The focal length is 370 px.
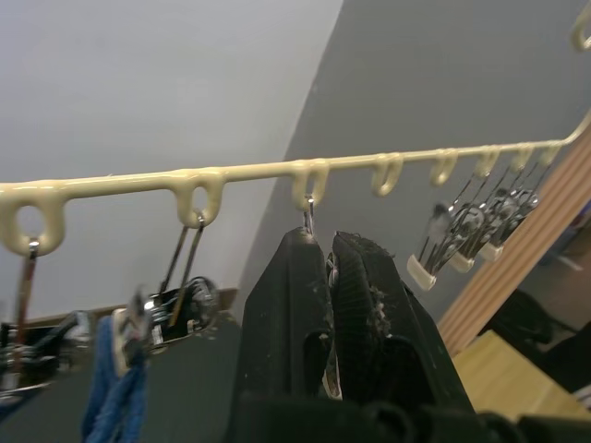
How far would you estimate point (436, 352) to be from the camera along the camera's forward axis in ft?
0.21

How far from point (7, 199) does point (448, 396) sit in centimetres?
10.6

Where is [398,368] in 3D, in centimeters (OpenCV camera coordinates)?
(1.8, 2.6, 6.4)

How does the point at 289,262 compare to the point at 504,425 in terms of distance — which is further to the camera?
the point at 289,262

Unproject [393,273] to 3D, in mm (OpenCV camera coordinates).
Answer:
(21, 11, 77)

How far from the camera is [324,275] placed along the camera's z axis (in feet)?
0.24

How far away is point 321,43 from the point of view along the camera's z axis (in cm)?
84.2

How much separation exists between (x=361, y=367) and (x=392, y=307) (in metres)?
0.01

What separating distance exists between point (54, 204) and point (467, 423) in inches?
4.03

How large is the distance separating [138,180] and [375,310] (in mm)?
72

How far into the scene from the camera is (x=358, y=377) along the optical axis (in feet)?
0.22

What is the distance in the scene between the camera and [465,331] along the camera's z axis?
62.7 centimetres

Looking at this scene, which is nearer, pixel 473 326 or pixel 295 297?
pixel 295 297

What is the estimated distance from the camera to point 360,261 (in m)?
0.08

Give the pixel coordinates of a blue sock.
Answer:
(113, 388)

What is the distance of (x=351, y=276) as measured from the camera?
7.9 centimetres

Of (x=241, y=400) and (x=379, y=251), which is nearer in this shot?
(x=241, y=400)

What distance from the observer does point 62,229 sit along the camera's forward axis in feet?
0.33

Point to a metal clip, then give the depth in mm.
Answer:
(308, 210), 121 mm
